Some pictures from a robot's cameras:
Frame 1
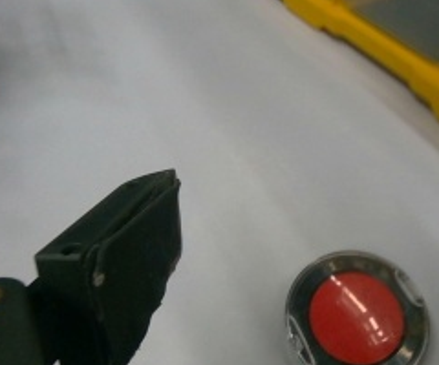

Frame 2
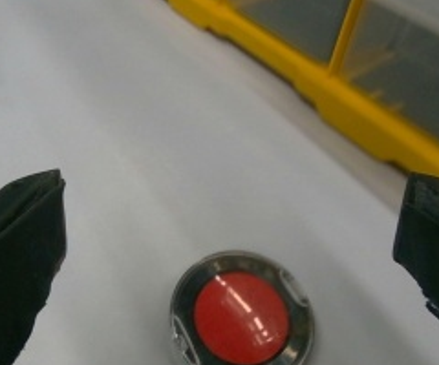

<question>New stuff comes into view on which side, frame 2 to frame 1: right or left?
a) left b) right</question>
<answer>a) left</answer>
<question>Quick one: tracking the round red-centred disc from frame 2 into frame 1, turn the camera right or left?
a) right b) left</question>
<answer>a) right</answer>
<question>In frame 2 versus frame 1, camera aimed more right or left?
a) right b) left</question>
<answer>a) right</answer>
